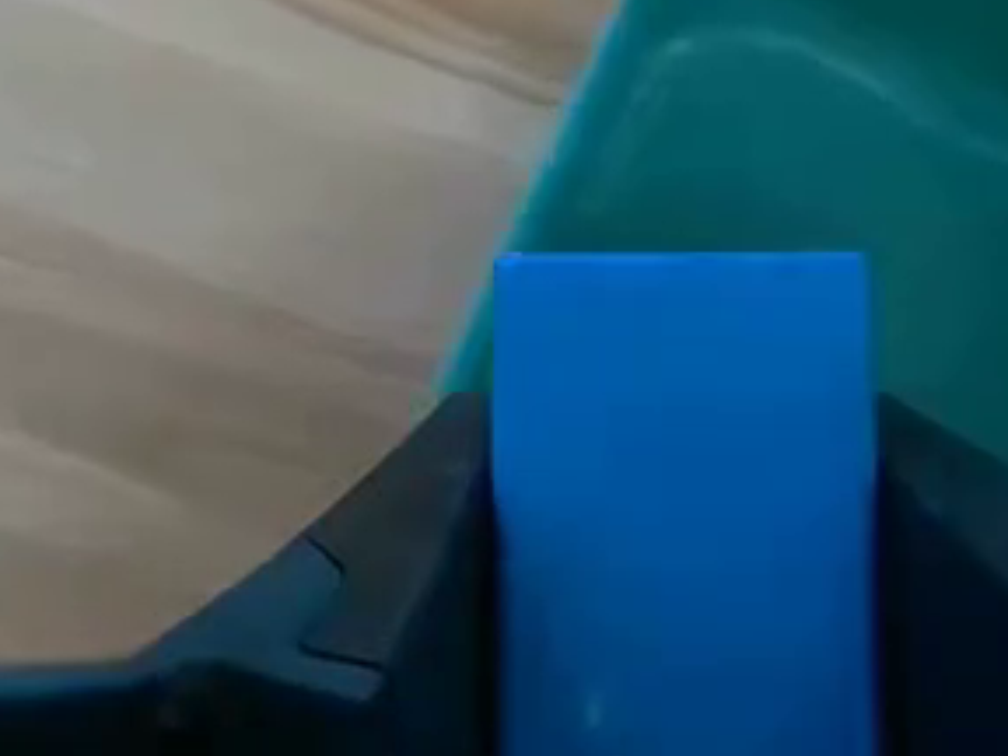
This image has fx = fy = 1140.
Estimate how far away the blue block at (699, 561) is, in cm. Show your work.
Actual span ≈ 2.9 cm
Edge pixels: (499, 563), (874, 560)
Span in pixels = √((874 − 499)² + (563 − 560)²) = 375 px
Depth = focal length × actual span / span in pixels = 1140 × 2.9 / 375 = 8.8 cm
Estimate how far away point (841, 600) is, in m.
0.086
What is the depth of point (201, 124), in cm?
20.1
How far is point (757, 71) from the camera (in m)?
0.216
